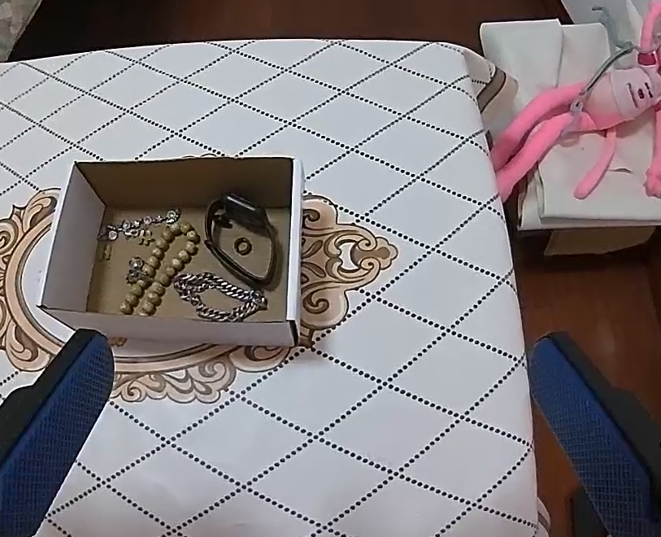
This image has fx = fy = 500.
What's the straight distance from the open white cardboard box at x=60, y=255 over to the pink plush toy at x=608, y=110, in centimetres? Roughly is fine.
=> Just about 81 centimetres.
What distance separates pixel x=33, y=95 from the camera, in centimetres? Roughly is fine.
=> Estimated at 46 centimetres.
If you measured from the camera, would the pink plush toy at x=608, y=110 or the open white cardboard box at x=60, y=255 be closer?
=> The open white cardboard box is nearer.
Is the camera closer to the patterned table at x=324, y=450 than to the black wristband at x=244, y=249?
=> yes
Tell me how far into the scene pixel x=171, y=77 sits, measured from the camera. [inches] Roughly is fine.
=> It's about 18 inches away.
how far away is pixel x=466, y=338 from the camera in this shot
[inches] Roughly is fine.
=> About 15 inches.
